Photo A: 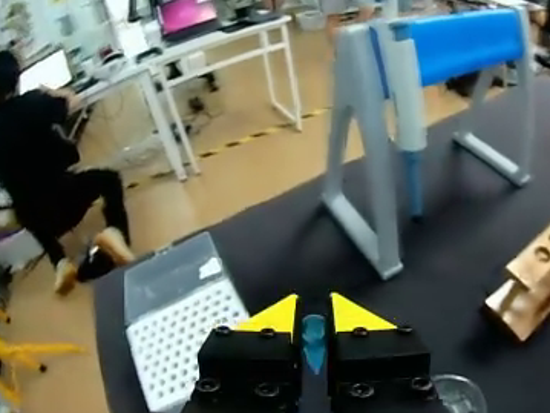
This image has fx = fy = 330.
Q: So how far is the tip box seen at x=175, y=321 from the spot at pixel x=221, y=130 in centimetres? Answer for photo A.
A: 207 cm.
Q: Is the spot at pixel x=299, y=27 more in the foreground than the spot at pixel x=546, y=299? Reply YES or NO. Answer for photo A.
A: NO.
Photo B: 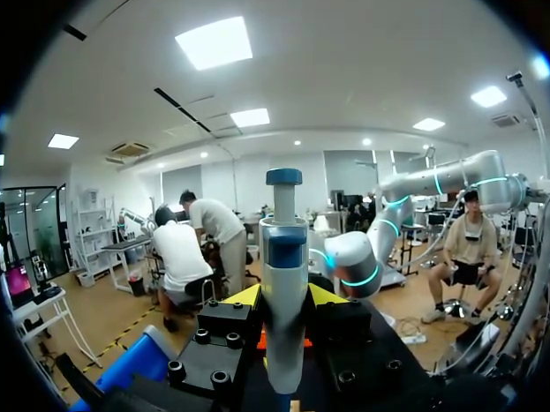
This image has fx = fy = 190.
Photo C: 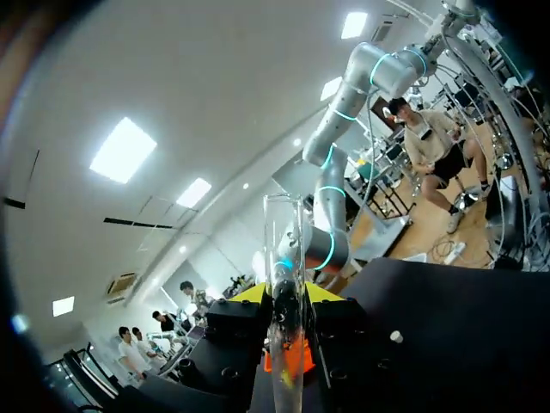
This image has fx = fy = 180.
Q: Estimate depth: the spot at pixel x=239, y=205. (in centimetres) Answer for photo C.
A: 534 cm.
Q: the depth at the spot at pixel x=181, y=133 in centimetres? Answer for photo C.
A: 172 cm.
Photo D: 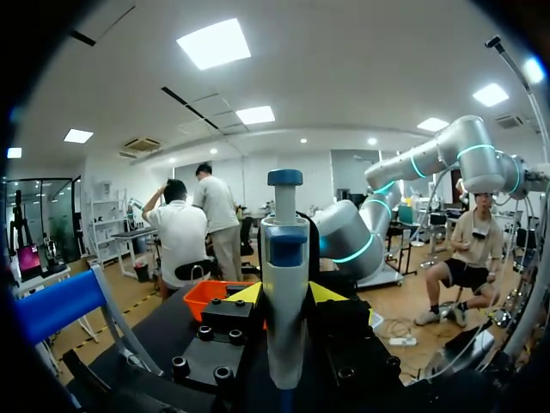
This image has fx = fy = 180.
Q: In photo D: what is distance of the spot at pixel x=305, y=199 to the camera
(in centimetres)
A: 528 cm.
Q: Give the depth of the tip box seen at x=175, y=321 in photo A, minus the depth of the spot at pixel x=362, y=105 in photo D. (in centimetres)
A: -221 cm.
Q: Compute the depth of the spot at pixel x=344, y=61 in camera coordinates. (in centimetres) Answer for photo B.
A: 148 cm.
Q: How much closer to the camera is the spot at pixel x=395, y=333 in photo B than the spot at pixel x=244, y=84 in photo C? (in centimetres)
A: 141 cm.
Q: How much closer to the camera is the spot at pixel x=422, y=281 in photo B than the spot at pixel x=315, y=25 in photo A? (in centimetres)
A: 196 cm.
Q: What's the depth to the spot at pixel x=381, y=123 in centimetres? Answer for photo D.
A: 316 cm.
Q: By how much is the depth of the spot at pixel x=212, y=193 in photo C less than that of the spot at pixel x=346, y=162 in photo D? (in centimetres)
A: 154 cm.
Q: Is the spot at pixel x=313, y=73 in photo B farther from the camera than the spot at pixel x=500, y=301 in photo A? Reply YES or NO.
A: YES.
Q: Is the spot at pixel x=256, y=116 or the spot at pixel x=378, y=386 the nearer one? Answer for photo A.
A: The spot at pixel x=378, y=386.
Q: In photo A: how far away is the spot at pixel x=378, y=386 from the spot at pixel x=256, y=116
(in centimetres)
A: 236 cm.
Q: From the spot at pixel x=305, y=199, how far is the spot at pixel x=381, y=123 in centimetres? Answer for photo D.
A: 298 cm.
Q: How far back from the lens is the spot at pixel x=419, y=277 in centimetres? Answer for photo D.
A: 193 cm.
